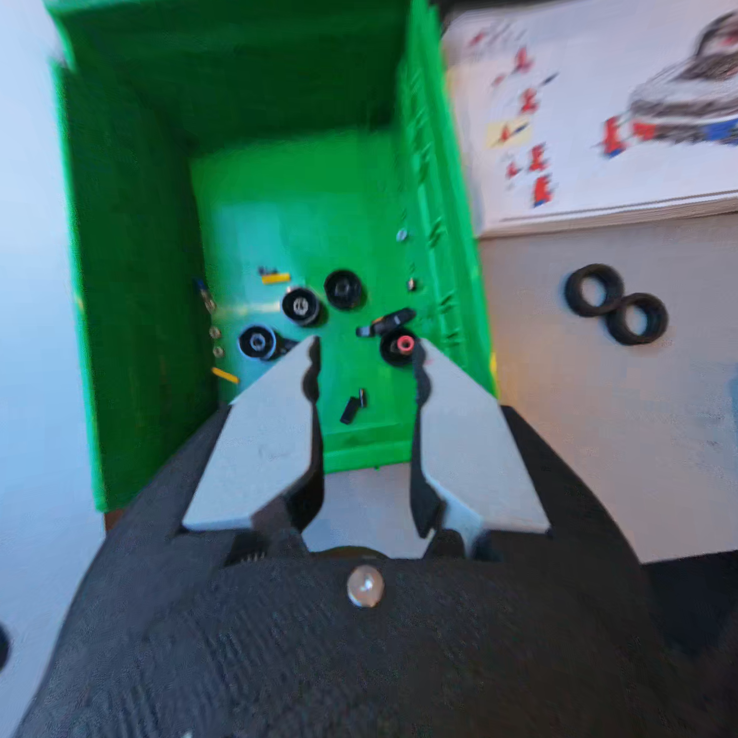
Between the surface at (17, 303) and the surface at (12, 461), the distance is 0.129 m.
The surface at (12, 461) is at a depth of 0.224 m.
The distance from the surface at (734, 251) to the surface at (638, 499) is 0.234 m.
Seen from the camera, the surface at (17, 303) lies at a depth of 0.256 m.
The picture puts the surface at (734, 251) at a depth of 0.272 m.
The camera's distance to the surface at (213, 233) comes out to 0.265 m.
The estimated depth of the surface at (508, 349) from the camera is 0.267 m.
